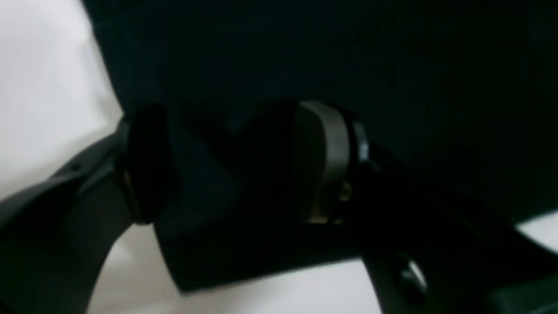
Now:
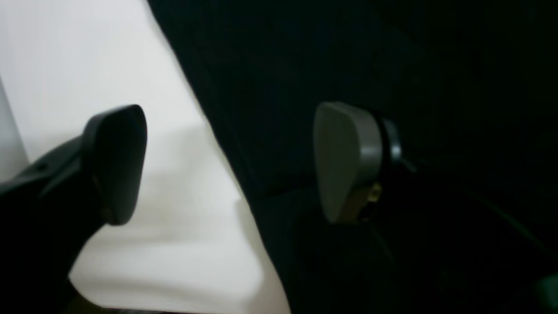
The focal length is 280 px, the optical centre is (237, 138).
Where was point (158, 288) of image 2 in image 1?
out of view
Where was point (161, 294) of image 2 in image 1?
out of view
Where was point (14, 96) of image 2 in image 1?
out of view
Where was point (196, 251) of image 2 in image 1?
out of view
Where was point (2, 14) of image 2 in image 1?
out of view
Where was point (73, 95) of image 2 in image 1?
out of view
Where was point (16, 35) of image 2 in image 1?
out of view
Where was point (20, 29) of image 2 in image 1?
out of view
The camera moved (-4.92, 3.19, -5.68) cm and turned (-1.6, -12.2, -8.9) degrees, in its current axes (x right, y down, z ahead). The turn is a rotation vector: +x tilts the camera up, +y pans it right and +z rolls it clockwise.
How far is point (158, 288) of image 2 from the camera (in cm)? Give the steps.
Match in image 1: out of view, so can't triangulate
Estimated depth ≈ 26.8 cm
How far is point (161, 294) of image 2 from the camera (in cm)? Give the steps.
Match in image 1: out of view, so can't triangulate
Estimated depth ≈ 26.8 cm
